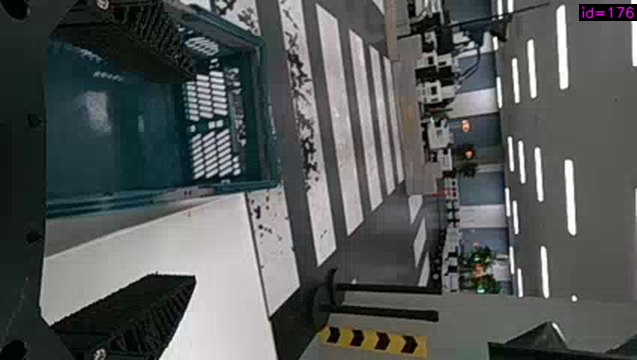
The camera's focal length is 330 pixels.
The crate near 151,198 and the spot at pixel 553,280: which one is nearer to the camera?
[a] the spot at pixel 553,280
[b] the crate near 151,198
[b]
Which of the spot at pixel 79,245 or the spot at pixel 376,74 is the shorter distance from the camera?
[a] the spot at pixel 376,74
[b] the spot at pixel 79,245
[b]
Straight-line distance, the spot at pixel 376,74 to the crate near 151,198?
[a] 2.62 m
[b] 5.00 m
[b]
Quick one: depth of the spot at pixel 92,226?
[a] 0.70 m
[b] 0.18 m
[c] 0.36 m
[c]
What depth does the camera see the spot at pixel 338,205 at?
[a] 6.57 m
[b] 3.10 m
[b]
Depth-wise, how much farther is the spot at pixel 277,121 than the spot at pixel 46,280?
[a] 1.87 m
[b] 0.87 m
[a]
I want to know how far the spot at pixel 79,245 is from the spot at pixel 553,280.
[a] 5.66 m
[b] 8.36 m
[b]
